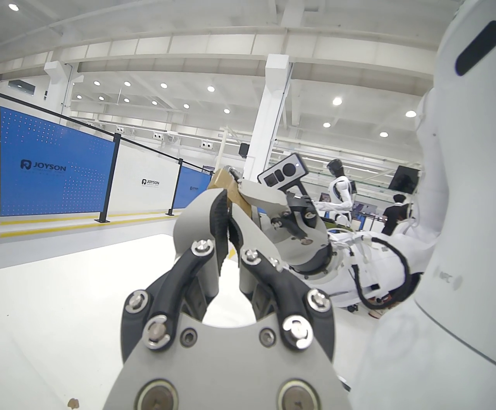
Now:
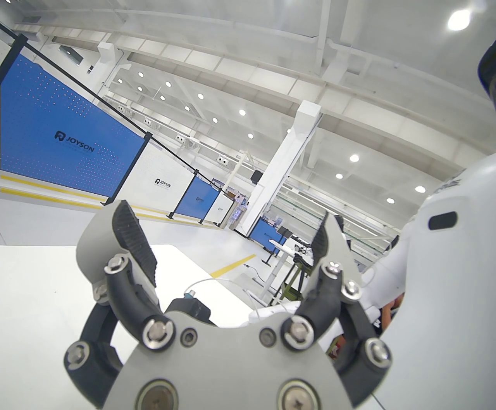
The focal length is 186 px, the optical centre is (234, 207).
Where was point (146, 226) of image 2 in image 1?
[147, 229]
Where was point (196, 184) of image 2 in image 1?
[185, 173]
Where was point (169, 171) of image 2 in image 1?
[153, 168]
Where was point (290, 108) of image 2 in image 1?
[258, 68]
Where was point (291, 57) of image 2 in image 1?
[243, 13]
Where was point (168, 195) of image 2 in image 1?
[161, 193]
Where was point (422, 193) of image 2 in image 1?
[413, 118]
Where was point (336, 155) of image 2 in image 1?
[318, 104]
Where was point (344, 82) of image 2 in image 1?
[305, 23]
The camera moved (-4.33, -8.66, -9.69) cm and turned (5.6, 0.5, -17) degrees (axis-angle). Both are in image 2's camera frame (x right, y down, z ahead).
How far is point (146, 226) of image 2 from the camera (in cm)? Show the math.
Match in image 1: (147, 229)
Lens distortion: small
Without the rotation = (147, 229) rotated by (-5.6, -0.5, 17) degrees = (139, 220)
Disparity in x = 139 - 146 = -7 px, too small to triangulate
Depth by eye ≈ 251.4 cm
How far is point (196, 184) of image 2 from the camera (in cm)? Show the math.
Match in image 1: (185, 173)
Lens distortion: small
Without the rotation = (185, 173) rotated by (-5.6, -0.5, 17) degrees = (193, 178)
Disparity in y = 178 - 184 = -6 px, too small to triangulate
Depth by eye ≈ 391.9 cm
